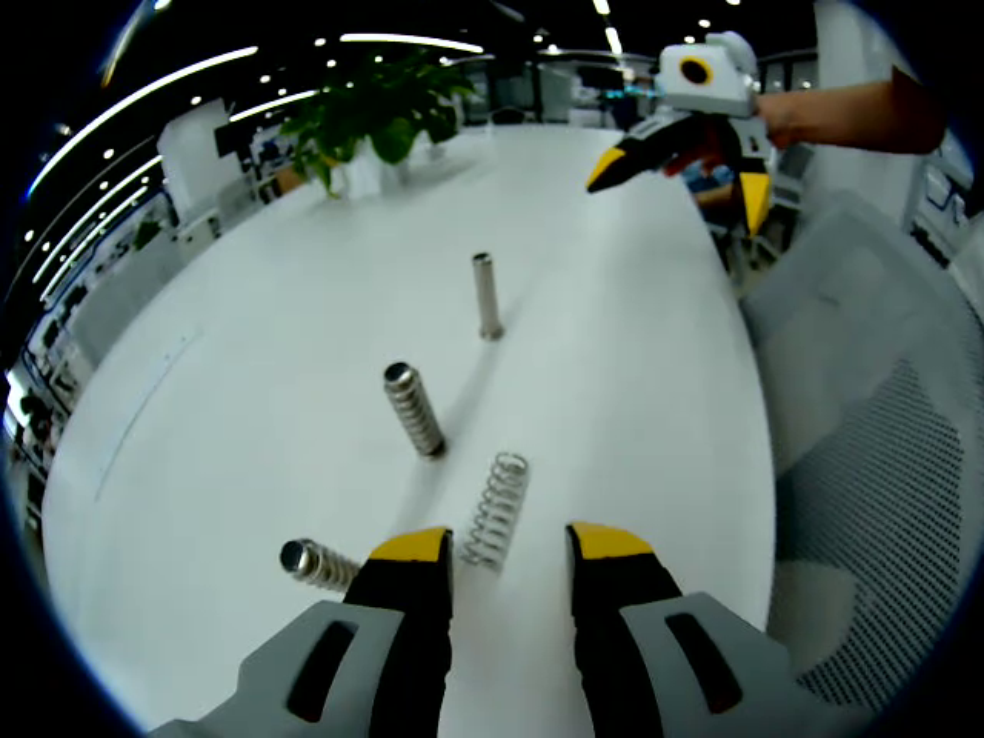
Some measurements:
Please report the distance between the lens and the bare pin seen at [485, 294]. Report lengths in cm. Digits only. 19.0
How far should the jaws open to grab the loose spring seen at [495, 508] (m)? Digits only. 0.020
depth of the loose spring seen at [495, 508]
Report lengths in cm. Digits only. 13.9
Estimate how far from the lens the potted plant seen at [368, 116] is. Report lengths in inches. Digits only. 14.4
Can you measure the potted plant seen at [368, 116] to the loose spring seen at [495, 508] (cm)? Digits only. 56.9
